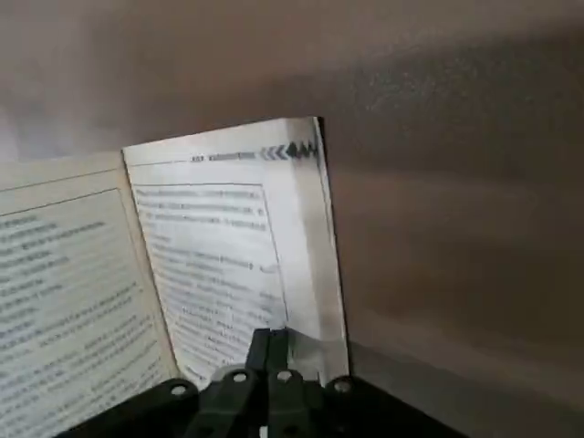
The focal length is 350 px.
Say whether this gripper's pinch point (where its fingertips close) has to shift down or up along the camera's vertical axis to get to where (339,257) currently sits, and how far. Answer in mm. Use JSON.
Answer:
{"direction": "up", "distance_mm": 41}

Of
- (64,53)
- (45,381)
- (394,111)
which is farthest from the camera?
(64,53)

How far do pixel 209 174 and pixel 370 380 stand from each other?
0.346 feet

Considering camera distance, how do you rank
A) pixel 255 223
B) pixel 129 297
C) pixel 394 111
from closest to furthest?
pixel 394 111 → pixel 255 223 → pixel 129 297

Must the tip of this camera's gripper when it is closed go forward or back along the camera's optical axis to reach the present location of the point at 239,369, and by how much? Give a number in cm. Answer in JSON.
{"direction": "back", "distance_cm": 4.2}

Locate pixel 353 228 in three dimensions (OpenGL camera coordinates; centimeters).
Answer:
(2.1, -0.3, -12.1)

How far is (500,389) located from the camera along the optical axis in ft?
0.33

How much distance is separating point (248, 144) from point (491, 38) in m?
0.08

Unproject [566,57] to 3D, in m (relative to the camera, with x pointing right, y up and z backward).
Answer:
(0.055, 0.033, -0.070)

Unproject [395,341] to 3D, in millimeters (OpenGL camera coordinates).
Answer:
(36, -42, -122)

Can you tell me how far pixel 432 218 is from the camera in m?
0.10

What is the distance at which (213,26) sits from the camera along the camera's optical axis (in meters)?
0.14

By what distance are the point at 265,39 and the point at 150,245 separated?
0.420 feet

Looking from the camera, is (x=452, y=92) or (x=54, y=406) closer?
(x=452, y=92)

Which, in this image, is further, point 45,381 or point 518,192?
point 45,381

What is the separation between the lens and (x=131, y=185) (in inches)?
7.58

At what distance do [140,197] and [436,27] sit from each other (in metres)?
0.16

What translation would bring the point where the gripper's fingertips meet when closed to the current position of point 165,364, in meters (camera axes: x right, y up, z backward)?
(-0.069, -0.033, -0.057)

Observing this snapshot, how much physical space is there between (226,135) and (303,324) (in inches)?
3.18

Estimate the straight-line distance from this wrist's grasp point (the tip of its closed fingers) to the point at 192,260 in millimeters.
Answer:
58

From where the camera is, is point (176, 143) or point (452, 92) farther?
point (176, 143)

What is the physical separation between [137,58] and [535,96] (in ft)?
0.65

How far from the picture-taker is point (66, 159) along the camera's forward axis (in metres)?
0.17

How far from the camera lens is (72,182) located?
17.3 centimetres

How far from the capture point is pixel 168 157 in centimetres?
16.5

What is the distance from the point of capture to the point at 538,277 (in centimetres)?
8.5

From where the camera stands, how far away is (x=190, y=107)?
0.17 m
